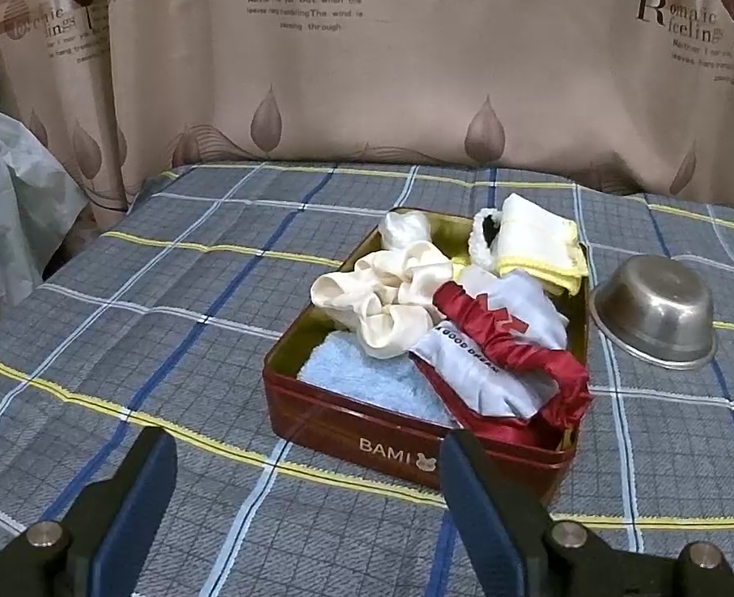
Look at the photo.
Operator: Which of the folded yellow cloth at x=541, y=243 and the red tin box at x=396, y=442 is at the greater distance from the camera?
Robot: folded yellow cloth
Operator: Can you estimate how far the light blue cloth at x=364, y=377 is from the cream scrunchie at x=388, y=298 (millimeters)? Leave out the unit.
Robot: 59
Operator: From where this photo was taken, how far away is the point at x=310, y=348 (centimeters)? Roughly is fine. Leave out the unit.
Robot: 31
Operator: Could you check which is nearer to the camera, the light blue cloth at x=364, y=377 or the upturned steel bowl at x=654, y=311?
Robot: light blue cloth
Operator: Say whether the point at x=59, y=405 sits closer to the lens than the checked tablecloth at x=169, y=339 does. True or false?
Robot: true
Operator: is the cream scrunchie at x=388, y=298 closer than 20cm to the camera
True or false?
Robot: false
